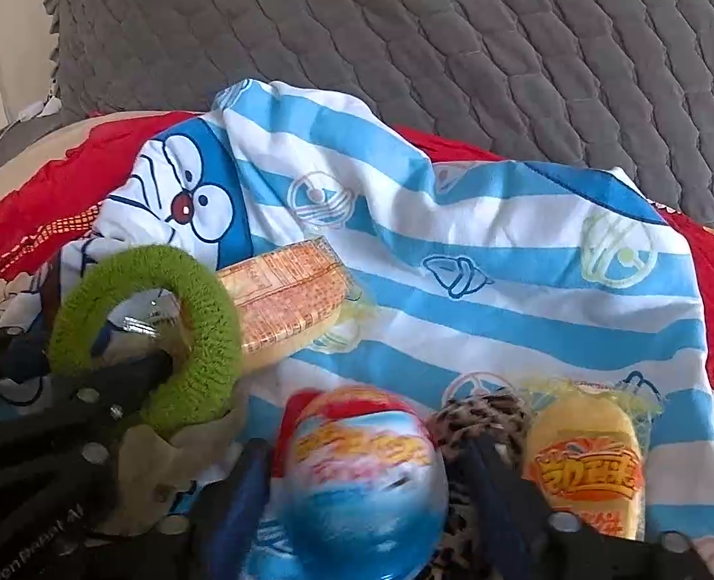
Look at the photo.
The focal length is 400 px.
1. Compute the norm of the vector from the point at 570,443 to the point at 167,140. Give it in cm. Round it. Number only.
24
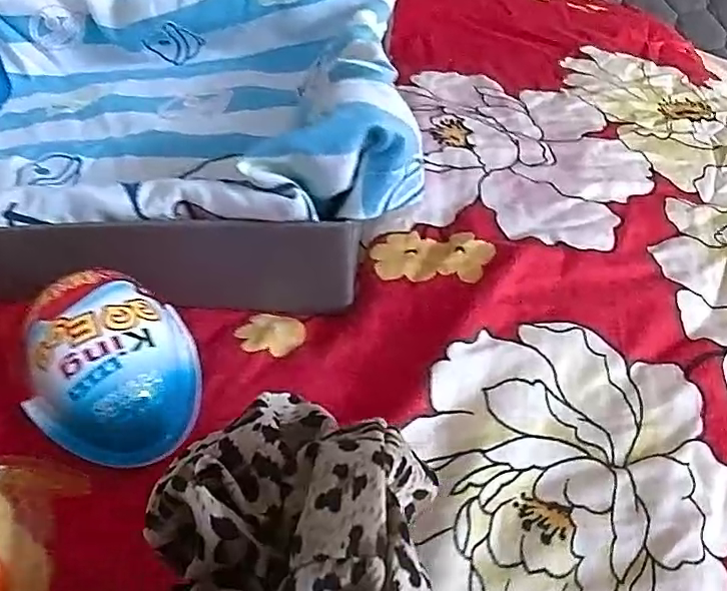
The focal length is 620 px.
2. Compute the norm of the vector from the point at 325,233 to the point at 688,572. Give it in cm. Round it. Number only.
14
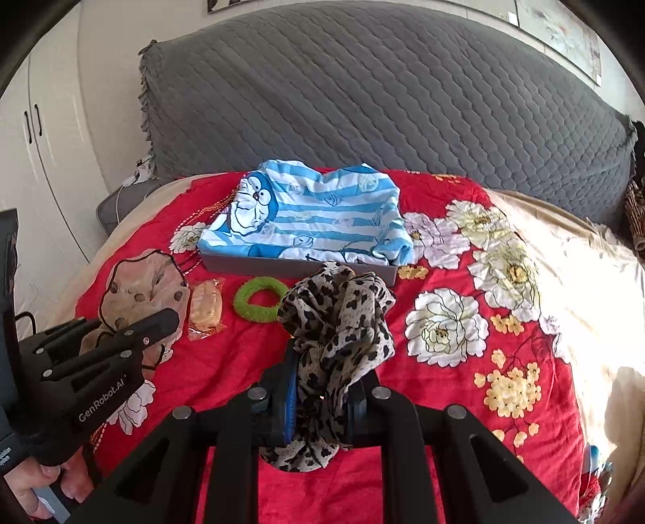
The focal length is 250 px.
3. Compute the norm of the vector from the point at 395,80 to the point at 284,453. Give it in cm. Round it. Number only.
78
